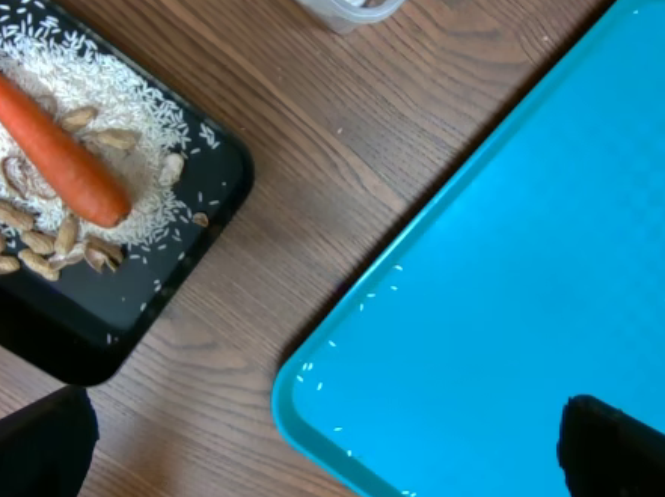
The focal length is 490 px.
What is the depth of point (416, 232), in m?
0.334
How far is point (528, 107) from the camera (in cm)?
32.3
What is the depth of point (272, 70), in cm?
30.7
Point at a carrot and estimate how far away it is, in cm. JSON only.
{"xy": [83, 184], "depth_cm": 27.7}
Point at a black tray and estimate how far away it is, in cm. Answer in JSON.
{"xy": [71, 323], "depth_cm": 32.8}
